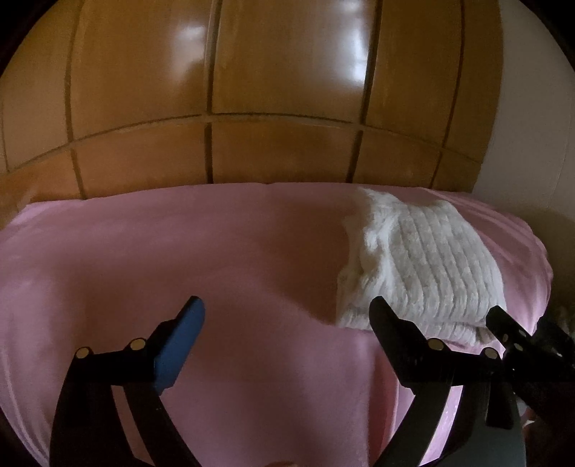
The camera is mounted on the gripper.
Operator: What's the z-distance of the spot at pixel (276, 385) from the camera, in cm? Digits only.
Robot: 16.1
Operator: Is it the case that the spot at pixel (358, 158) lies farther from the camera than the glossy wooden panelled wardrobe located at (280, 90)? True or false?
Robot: true
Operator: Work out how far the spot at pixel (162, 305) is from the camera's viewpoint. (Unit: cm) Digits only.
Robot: 21.8
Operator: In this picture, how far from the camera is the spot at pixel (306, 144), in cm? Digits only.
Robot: 52.4
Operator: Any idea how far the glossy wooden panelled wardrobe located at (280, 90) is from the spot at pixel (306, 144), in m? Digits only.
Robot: 0.157
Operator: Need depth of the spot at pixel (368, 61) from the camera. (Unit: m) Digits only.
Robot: 0.396
